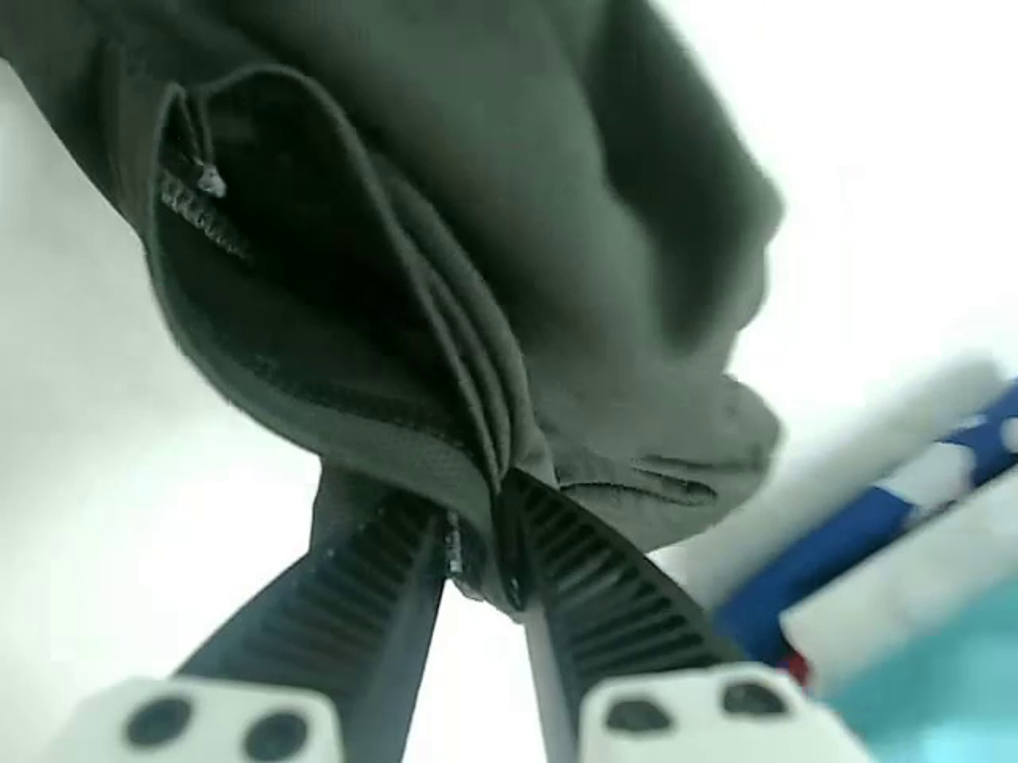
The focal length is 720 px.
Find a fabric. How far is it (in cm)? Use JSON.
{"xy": [913, 587], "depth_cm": 18.0}
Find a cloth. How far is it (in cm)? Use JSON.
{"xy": [974, 453], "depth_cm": 19.9}
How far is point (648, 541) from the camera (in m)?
0.189
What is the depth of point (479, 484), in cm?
12.8
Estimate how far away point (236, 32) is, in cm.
15.0
